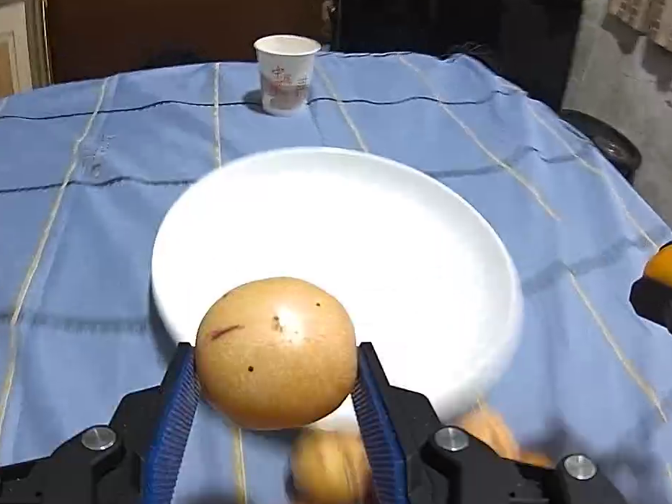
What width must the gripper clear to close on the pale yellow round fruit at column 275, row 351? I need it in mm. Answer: 41 millimetres wide.
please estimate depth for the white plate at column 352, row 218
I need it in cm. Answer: 36.6 centimetres.
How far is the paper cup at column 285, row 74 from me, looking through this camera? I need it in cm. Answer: That's 47.0 centimetres.
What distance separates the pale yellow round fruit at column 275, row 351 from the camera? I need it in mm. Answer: 103 millimetres.
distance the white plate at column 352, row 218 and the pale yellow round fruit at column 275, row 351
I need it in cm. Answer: Close to 27.5 centimetres.
